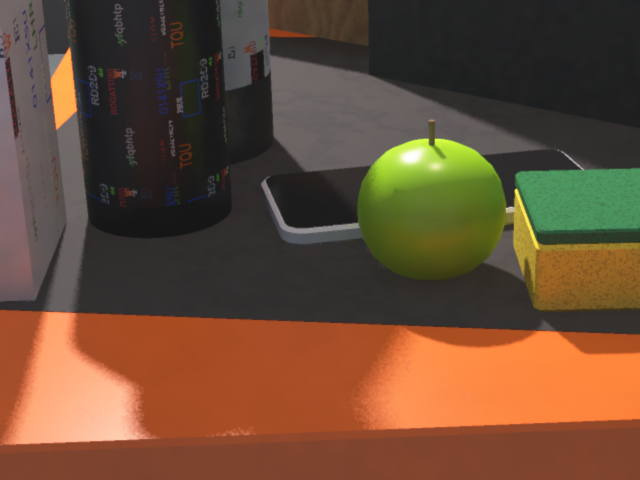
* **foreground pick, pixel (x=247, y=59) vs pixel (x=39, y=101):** pixel (x=39, y=101)
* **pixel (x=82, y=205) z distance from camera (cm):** 62.3
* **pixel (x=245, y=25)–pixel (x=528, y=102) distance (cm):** 18.8
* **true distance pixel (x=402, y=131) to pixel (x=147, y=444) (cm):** 33.2
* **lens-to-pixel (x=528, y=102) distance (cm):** 74.8
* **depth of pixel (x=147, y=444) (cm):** 42.5
